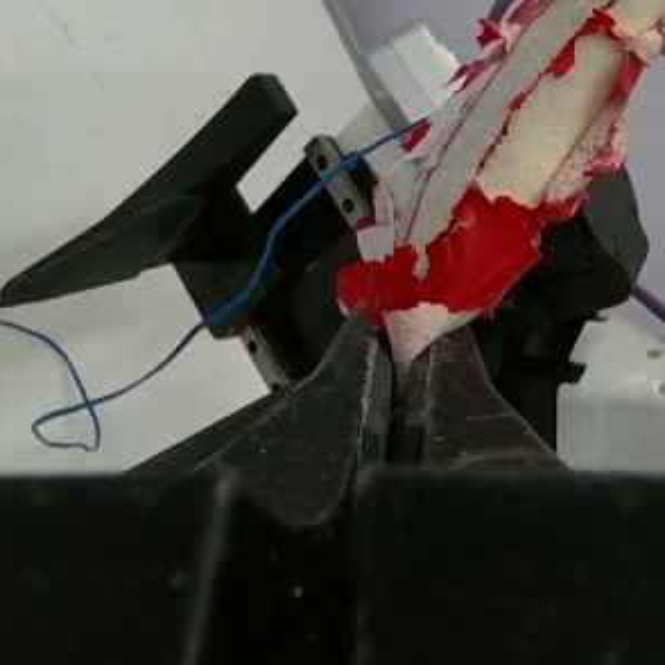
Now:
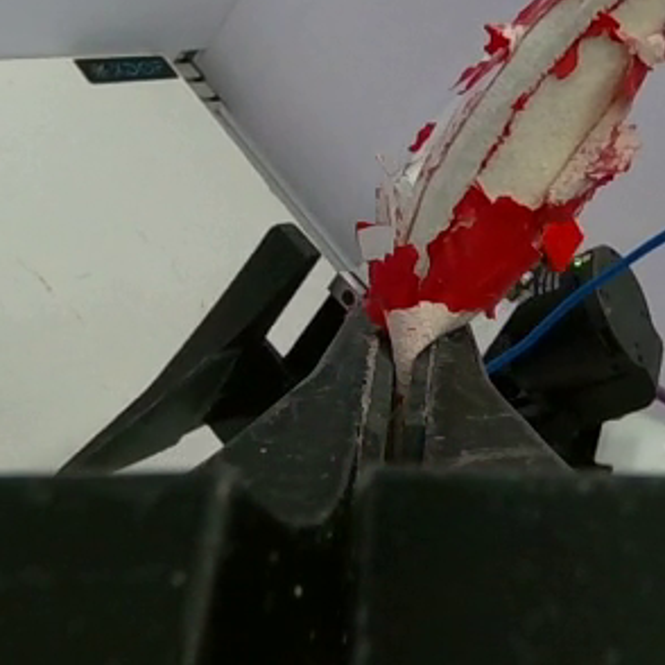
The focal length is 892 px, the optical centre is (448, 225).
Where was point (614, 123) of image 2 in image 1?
moved
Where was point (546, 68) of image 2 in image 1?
moved
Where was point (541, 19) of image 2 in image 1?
moved
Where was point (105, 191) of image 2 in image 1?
out of view
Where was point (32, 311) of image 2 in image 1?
[50, 60]
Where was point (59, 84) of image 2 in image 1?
out of view
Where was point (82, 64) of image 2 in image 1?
out of view
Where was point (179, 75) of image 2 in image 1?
out of view
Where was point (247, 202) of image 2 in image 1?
out of view
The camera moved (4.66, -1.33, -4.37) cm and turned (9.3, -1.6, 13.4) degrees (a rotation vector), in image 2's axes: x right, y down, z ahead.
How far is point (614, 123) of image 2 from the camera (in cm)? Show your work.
Match in image 1: it moved, so can't triangulate
Estimated depth: about 12.5 cm
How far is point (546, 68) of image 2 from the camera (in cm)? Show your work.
Match in image 1: it moved, so can't triangulate
Estimated depth: about 12.2 cm
